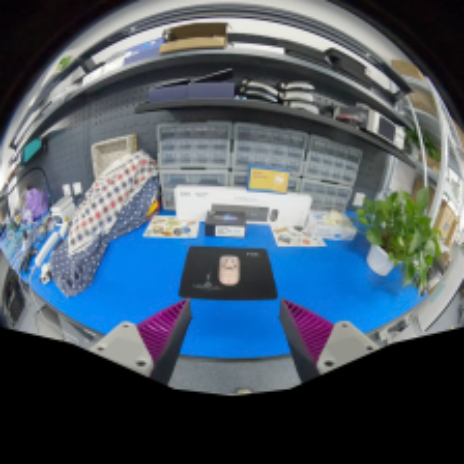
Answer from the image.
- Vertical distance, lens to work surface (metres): 0.397
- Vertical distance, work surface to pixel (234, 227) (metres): 0.045
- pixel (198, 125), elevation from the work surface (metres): 0.377
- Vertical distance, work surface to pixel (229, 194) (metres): 0.126
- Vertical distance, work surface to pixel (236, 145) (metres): 0.303
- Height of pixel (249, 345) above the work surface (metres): 0.000
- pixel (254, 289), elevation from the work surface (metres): 0.000
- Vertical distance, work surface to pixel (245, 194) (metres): 0.130
